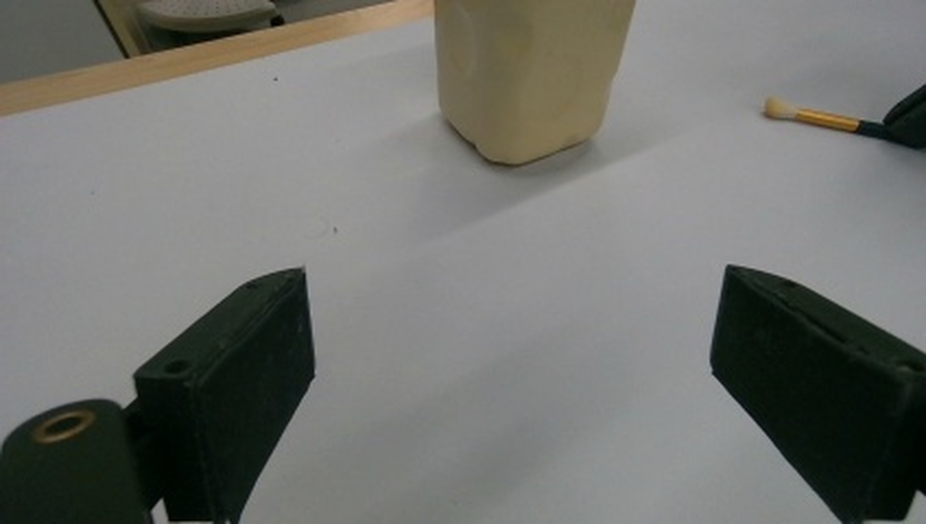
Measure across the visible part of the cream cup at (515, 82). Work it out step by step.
Physical span ≈ 9.5 cm
Opposite edges: (437, 82), (610, 82)
Span in the image = 610 - 437 = 173 px
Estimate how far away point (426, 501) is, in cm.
15.7
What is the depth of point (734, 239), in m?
0.236
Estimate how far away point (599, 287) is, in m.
0.216
